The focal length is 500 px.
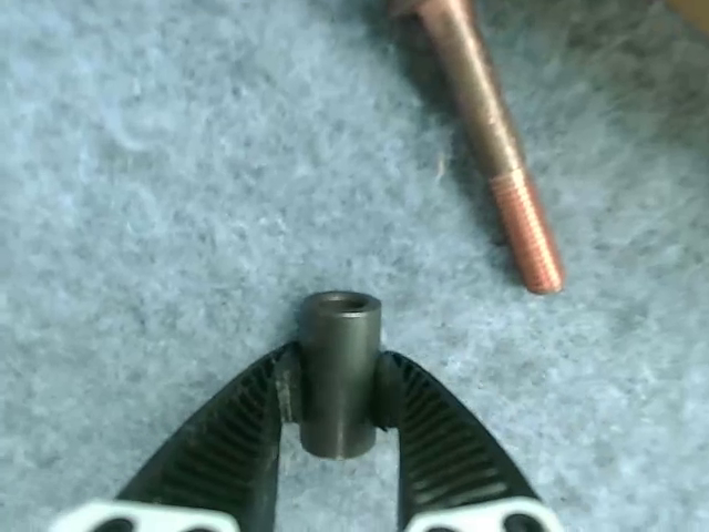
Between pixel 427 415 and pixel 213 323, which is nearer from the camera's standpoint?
pixel 427 415

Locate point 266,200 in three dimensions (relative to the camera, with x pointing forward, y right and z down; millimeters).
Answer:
(112, -23, -15)

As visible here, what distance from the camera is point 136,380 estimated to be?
0.122m

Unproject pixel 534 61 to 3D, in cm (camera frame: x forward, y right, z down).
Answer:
(10.7, 3.6, -4.4)

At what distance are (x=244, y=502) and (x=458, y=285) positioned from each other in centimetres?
6.5

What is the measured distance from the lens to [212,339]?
120 millimetres

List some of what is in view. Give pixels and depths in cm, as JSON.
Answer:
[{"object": "short dark sleeve", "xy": [340, 328], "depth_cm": 10.5}, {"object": "copper bolt", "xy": [483, 125], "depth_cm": 10.3}]

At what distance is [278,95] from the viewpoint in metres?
0.108

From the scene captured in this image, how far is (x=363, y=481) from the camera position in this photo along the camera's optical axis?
0.129 metres

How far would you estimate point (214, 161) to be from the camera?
0.110 m

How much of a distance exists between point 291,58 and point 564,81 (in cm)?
5.8

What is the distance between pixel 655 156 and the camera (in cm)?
11.1

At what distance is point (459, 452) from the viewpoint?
89 mm

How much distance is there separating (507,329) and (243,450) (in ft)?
0.218

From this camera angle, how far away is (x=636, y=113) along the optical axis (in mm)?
109

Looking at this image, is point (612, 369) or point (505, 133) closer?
point (505, 133)

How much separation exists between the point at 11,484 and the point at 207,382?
2.38 inches
